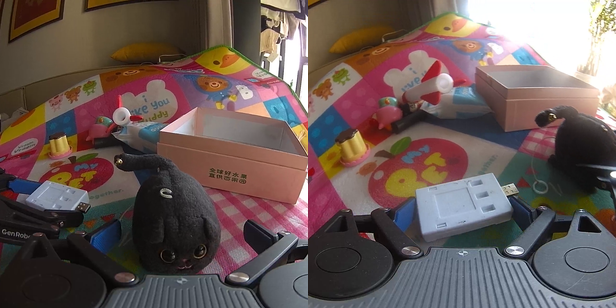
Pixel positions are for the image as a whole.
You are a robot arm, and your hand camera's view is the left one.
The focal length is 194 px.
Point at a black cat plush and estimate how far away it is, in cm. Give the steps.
Pixel: (176, 218)
Edges: (132, 219), (212, 200)
Size in the image = √((212 − 132)² + (219 − 200)²) = 82 px
True size ≈ 5.7 cm
Depth = focal length × true size / size in the image = 194 × 5.7 / 82 = 13.5 cm
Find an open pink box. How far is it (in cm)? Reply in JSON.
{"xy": [233, 161], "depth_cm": 23.3}
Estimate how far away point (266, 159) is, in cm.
21.6
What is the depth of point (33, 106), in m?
1.066
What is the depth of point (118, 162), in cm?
16.3
